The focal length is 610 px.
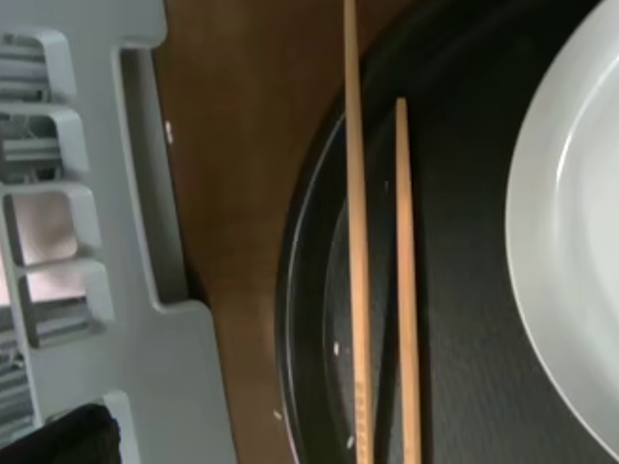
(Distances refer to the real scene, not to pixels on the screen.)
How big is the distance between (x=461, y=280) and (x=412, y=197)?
4.2 centimetres

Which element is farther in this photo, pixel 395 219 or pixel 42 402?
pixel 42 402

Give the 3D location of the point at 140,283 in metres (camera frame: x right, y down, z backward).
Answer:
(-0.090, 0.028, -0.354)

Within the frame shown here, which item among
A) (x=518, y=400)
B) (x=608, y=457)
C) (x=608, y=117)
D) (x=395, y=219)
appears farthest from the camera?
(x=395, y=219)

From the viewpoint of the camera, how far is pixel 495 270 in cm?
24.0

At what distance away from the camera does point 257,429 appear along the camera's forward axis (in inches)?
14.60

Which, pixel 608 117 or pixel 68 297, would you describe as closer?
pixel 608 117

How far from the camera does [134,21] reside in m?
0.358

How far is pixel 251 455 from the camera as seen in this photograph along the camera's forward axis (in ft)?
1.240

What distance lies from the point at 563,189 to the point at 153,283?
234mm

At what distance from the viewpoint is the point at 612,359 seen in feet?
0.673

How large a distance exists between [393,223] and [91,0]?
0.206 meters

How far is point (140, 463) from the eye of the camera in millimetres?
348

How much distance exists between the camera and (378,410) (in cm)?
29.1

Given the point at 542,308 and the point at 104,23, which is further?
the point at 104,23

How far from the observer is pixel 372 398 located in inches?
11.45

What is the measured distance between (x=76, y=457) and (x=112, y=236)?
0.266 metres

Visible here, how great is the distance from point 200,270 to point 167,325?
40 millimetres

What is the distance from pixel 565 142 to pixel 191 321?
0.806ft

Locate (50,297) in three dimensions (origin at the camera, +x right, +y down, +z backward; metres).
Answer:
(-0.129, 0.033, -0.335)

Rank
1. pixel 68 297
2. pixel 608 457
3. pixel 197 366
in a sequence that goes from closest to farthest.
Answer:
pixel 608 457
pixel 68 297
pixel 197 366

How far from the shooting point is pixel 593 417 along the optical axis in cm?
20.0

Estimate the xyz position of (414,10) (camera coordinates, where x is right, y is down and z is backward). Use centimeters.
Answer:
(4.1, -8.5, -23.1)
